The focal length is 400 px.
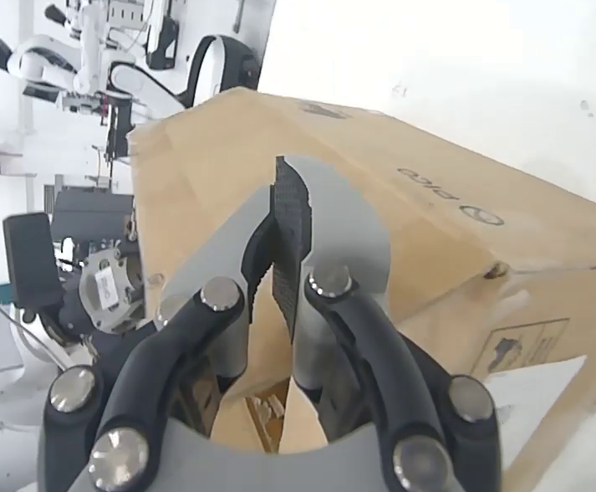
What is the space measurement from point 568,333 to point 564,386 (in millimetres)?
49

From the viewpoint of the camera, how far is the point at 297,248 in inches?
3.78

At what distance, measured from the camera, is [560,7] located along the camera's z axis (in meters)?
0.244

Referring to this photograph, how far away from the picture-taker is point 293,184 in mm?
104

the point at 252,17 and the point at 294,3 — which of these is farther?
the point at 252,17

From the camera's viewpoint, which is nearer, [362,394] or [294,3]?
[362,394]

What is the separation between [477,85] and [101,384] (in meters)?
0.333

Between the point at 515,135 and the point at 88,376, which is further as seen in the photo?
the point at 515,135

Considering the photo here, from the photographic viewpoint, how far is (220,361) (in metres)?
0.084

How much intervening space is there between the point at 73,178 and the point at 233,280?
6896mm

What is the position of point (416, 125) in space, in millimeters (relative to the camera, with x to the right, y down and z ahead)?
(111, -113, 374)

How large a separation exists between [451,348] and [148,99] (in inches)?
88.14

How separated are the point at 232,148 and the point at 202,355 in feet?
0.578

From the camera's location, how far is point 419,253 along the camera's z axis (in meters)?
0.135

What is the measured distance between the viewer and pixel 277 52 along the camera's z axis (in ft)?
2.158

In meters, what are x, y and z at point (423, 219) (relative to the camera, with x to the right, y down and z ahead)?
(0.044, -0.009, 0.144)

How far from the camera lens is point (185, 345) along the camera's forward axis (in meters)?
0.075

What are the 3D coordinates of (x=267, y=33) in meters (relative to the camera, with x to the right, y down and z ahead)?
(-0.182, -1.161, 2.066)

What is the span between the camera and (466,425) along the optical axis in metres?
0.069

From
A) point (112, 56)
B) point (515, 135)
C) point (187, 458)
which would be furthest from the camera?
point (112, 56)

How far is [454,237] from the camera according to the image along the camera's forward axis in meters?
0.133

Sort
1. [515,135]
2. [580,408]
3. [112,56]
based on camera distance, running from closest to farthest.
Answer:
[580,408] < [515,135] < [112,56]

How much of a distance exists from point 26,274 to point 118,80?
1977 millimetres
